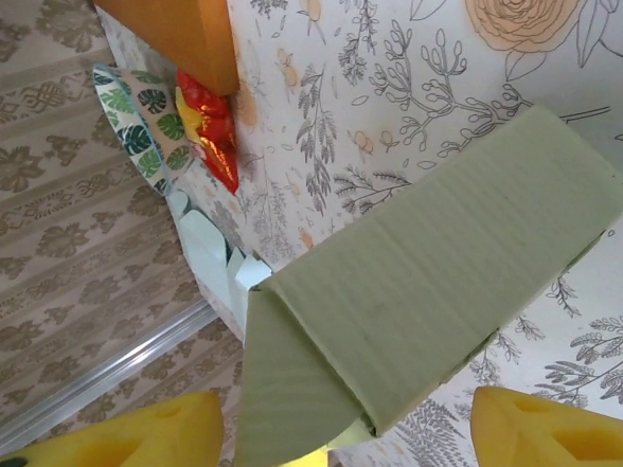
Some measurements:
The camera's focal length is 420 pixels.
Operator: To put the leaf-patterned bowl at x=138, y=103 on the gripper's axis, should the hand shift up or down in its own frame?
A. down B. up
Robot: B
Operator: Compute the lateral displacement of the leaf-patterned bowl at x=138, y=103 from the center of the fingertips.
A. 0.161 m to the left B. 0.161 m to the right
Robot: A
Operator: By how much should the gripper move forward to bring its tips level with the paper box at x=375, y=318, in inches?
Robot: 0.3 in
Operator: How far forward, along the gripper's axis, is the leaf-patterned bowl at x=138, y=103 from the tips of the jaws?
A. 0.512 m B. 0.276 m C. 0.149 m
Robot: B
